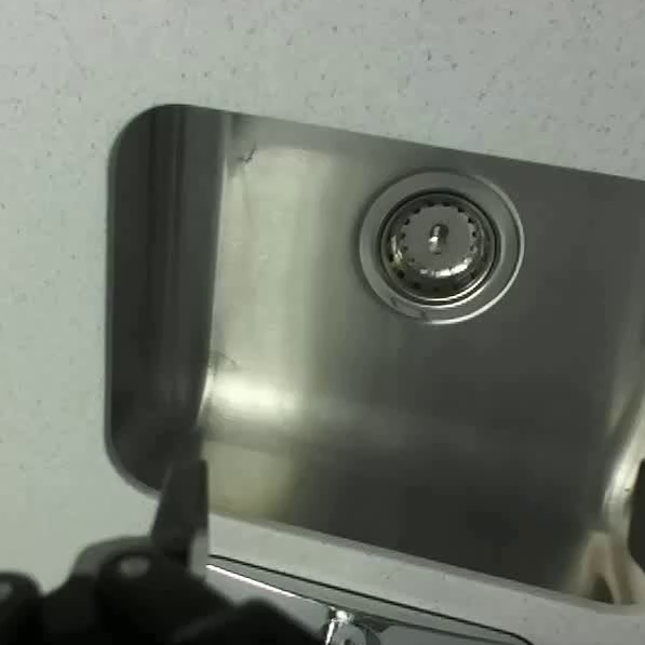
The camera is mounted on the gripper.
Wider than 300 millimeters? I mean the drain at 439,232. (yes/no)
no

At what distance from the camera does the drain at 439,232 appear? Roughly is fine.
58 centimeters

